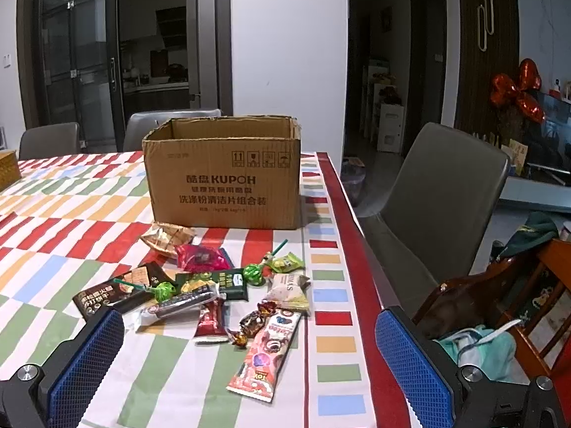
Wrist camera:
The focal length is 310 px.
With respect to the camera, is the brown cardboard box @ column 230, row 171 moved farther or closer when it's brought to the pink packet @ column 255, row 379?
Closer

Quick one: the brown cardboard box @ column 230, row 171 narrower than 50cm? (Y/N)
Y

Measured from the pink packet, is the brown cardboard box @ column 230, row 171 up or down in the camera frame?
Up

